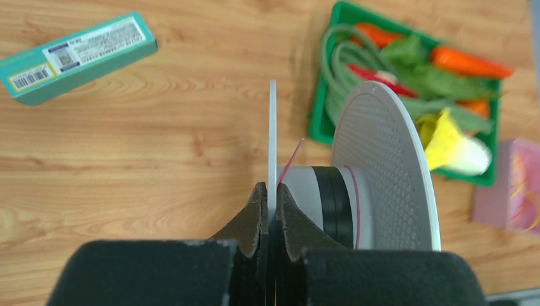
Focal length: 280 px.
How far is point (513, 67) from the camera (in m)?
0.638
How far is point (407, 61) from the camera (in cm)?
47.8
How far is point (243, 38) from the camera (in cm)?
46.5
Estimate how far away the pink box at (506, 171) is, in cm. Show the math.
Actual span ≈ 16.2 cm
Opposite edges: (506, 141), (506, 228)
Span in the image = 228 - 141 = 87 px
Depth = focal length × actual span / span in the image = 280 × 16.2 / 87 = 52.1 cm
